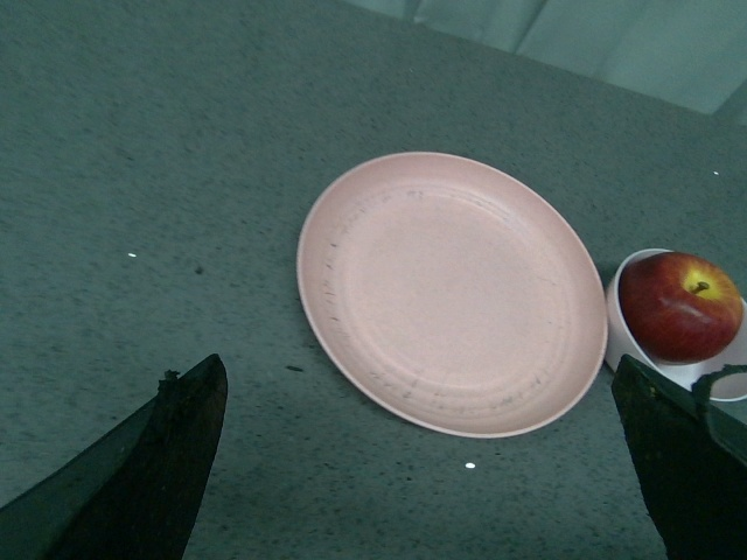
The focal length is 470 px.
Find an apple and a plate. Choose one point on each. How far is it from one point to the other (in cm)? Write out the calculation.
Apple: at (679, 306), depth ≈ 30.5 cm
Plate: at (449, 293), depth ≈ 34.5 cm
Difference across the image ≈ 14.6 cm
Depth difference = 34.5 - 30.5 = 4.0 cm
Straight-line distance = √(difference across the image² + depth difference²) = √(14.6² + 4.0²) = 15.1 cm
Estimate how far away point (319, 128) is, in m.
0.410
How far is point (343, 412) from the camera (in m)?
0.290
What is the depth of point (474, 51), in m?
0.528
